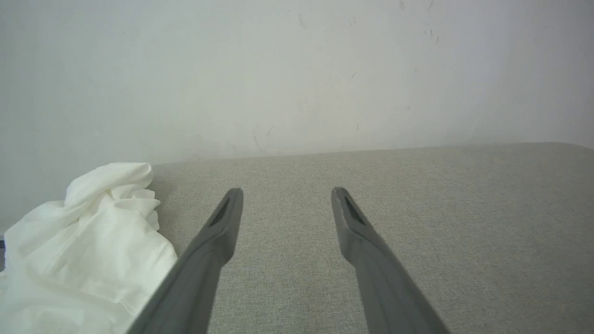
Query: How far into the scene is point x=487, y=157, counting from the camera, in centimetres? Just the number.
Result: 42.8
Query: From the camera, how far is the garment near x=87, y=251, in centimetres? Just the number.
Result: 21.2
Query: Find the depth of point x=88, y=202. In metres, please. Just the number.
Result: 0.234
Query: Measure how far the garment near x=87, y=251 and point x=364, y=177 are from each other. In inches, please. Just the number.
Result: 13.9
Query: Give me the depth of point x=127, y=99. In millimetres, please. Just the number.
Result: 512
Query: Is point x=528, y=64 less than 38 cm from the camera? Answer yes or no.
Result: no
